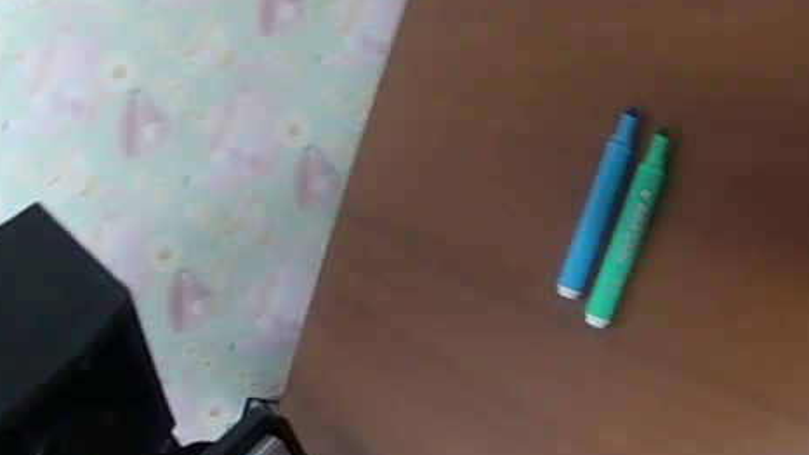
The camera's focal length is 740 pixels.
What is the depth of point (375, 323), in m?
0.619
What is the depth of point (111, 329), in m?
0.100
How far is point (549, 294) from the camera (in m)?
0.468
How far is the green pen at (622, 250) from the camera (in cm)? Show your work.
Physical size ~ 12.1 cm
Edges: (594, 327), (666, 131)
Size in pixels = sqrt((666 - 594)**2 + (327 - 131)**2) = 209 px
Depth = focal length * physical size / size in pixels = 740 * 12.1 / 209 = 42.8 cm
